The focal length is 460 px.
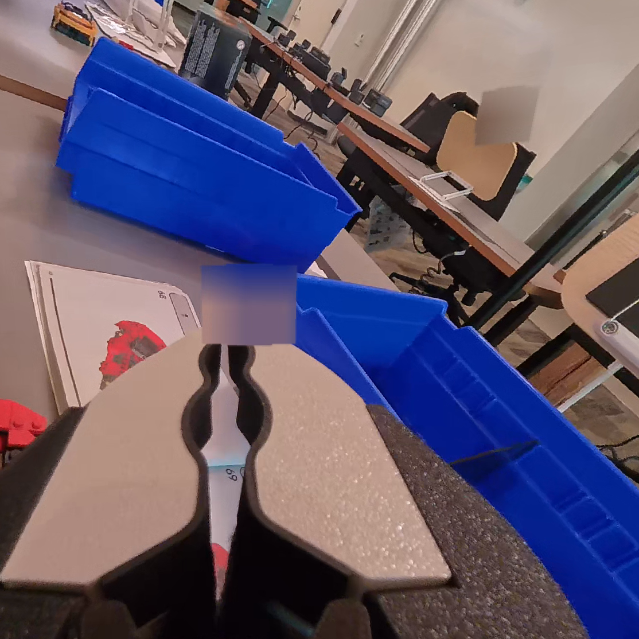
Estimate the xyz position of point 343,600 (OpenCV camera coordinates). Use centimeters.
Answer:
(0.3, 3.7, 5.9)

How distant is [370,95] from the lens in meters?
2.565

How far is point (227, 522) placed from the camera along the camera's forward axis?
25.2 centimetres

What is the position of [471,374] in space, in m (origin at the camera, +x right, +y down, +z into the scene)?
(0.127, 0.053, 0.439)

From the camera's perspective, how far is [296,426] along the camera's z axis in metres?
0.088

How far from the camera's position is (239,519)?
256 millimetres

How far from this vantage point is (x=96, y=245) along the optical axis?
383 mm

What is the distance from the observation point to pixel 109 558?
0.058 metres

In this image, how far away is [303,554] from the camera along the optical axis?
6.4 cm

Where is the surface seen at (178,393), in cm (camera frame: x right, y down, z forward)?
(-3.1, 1.6, 9.3)

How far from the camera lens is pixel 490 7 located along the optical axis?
5242mm

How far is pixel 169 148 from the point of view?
1.324 ft
